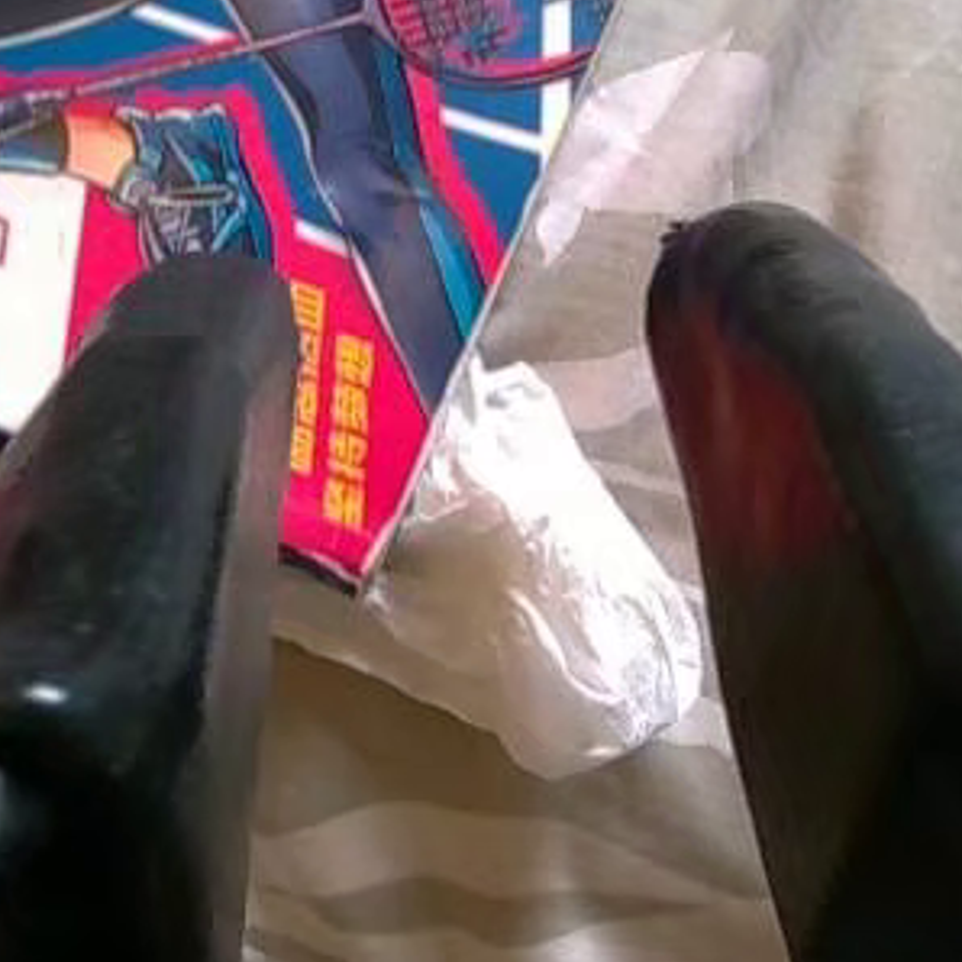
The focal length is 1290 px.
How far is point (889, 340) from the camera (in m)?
0.074
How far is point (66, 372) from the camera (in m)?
0.082
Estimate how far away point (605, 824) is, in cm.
20.0
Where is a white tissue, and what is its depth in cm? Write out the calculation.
Position in the image: (521, 614)
Edge pixels: (413, 507), (665, 728)
Apparent span = √((665 − 413)² + (728 − 507)²) = 335 px
True span ≈ 5.0 cm
Depth = focal length × true span / apparent span = 1290 × 5.0 / 335 = 19.3 cm
